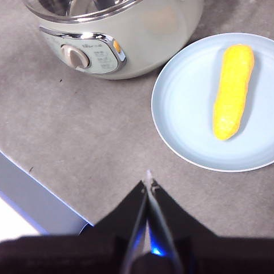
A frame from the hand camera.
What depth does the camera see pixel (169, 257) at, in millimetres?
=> 80 mm
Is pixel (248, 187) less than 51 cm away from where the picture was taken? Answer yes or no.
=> yes
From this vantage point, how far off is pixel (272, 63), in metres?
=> 0.34 m
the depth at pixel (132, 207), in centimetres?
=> 10 cm
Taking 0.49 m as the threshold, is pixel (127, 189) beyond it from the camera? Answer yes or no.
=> no
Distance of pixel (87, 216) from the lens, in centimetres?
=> 35 cm
